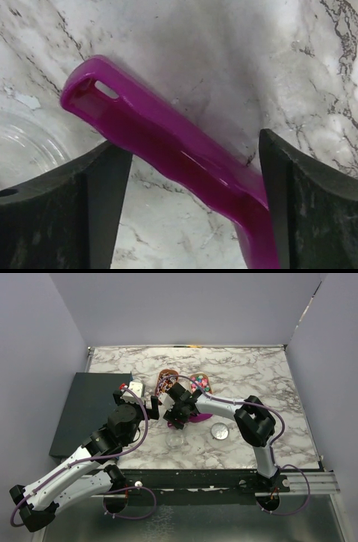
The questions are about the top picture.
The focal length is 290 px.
What's the spacing between the jaw tips and the purple scoop seen at (169,140)? -> Close to 3.0cm.
